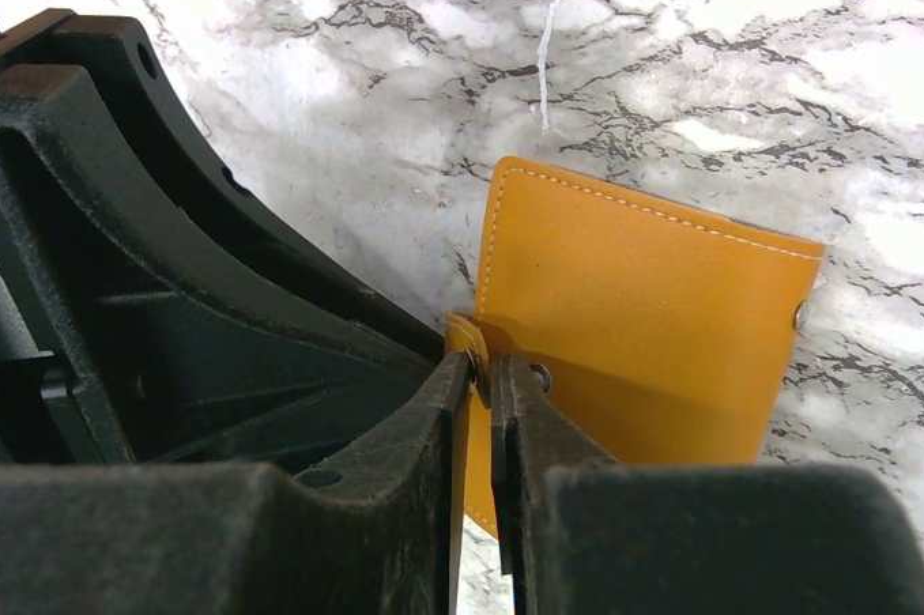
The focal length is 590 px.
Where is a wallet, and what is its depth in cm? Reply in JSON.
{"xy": [644, 294], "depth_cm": 13.3}
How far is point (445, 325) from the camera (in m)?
0.166
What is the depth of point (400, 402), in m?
0.153
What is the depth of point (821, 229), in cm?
13.0
